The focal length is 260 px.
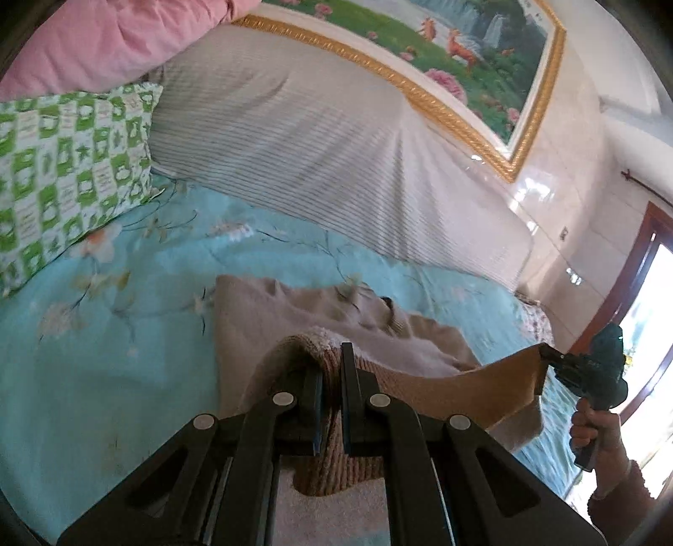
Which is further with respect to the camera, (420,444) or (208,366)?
(208,366)

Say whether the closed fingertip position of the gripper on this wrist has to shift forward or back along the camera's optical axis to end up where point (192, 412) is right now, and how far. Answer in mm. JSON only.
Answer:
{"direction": "forward", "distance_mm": 68}

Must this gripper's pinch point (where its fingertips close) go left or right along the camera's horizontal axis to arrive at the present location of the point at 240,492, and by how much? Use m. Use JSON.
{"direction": "left", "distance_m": 0.020}

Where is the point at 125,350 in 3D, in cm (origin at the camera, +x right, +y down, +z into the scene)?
(-21.7, 7.2, 20.2)

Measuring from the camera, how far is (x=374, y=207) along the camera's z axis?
1.866ft

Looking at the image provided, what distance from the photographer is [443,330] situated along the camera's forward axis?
18.92 inches

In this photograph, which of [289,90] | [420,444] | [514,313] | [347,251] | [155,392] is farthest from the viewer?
[514,313]

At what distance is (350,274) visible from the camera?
48.8 centimetres

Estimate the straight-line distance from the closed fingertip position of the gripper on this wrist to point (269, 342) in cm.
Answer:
16.2

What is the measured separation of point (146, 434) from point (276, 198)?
45.8 centimetres

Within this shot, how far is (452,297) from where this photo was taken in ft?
2.15

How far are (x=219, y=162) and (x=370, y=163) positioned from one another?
305 mm

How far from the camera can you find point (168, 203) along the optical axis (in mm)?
373

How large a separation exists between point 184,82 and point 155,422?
1.731ft

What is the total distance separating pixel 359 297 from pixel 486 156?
0.84 meters

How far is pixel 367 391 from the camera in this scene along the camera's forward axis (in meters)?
0.09

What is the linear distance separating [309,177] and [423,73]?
24.01 inches

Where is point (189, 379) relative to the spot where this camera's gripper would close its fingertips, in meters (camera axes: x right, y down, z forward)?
(-0.146, 0.065, 0.095)

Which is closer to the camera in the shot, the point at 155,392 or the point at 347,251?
the point at 155,392

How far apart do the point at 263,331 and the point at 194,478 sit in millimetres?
242

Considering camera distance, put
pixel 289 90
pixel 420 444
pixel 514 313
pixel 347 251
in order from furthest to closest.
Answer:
pixel 514 313
pixel 347 251
pixel 289 90
pixel 420 444

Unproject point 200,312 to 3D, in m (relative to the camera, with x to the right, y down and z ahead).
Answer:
(-0.166, 0.038, 0.297)

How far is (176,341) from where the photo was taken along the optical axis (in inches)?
9.84

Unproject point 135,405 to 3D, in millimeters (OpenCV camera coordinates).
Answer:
(-182, 114, 169)

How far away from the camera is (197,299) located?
0.31 meters

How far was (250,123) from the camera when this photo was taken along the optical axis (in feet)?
1.27

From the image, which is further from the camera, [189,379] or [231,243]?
[231,243]
